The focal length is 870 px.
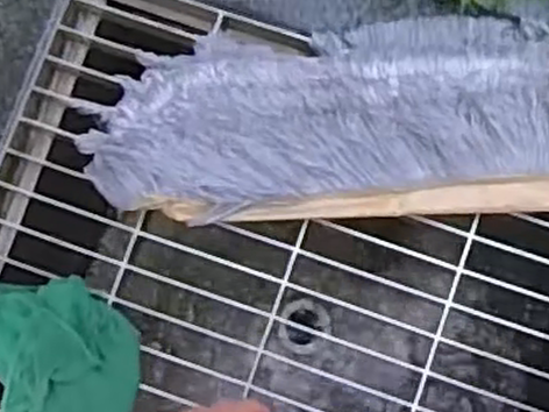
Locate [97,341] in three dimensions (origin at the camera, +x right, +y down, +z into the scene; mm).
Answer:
(-154, 119, 758)

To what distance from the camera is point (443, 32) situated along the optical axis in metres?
0.82

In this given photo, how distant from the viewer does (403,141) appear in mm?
763

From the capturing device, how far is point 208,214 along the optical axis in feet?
2.57

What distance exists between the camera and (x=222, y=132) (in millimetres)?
788

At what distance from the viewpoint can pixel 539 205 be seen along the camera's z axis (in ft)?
2.45

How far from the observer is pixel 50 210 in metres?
0.88

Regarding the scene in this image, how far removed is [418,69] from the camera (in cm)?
78.3

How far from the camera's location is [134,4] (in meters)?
0.88

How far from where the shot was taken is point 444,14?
83.2cm

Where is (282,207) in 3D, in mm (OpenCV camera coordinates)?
(8, 2, 782)
